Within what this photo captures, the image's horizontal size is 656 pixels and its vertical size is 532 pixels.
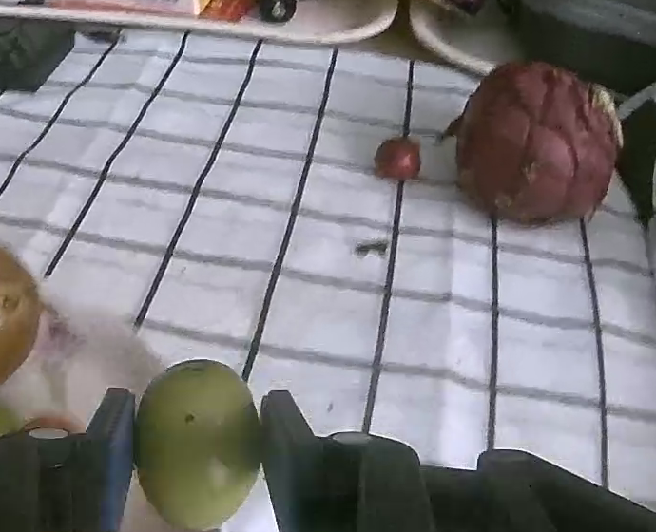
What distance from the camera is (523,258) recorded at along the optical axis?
31.5 centimetres

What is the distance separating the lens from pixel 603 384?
0.887 ft

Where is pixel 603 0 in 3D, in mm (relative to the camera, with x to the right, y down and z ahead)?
(159, -143, 359)

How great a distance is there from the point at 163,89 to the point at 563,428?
0.275 metres

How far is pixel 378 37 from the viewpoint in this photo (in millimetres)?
438

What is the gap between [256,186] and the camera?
33.5 cm

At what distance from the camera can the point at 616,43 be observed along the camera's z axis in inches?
14.33

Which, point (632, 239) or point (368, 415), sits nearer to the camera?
point (368, 415)

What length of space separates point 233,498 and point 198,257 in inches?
6.85

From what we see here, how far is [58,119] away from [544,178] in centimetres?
25.0

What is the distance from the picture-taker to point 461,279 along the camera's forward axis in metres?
0.303

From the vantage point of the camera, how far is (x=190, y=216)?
1.038 ft

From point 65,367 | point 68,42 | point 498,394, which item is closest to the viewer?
point 65,367

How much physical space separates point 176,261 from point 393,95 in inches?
6.66

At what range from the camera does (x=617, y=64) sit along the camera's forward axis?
371 millimetres

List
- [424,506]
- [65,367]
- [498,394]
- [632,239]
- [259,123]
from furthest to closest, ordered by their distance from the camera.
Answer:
[259,123] → [632,239] → [498,394] → [65,367] → [424,506]

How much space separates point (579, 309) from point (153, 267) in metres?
0.184

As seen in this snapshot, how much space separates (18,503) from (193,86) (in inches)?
13.54

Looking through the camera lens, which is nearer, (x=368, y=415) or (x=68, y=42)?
(x=368, y=415)

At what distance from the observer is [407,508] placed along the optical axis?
82 millimetres

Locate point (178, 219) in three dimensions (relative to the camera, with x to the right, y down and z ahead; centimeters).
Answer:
(-6.7, -2.1, 31.4)

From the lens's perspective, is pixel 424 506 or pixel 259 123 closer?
pixel 424 506

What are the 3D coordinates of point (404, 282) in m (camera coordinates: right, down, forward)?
(0.032, 0.007, 0.300)
